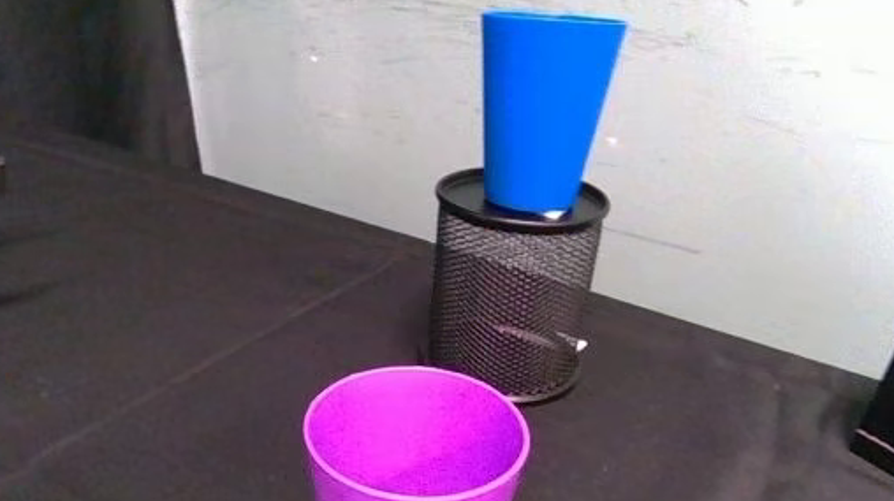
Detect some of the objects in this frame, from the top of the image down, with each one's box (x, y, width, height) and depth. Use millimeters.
blue plastic cup: [482, 11, 145, 202]; 286 mm
black mesh pen holder: [428, 169, 181, 235]; 322 mm

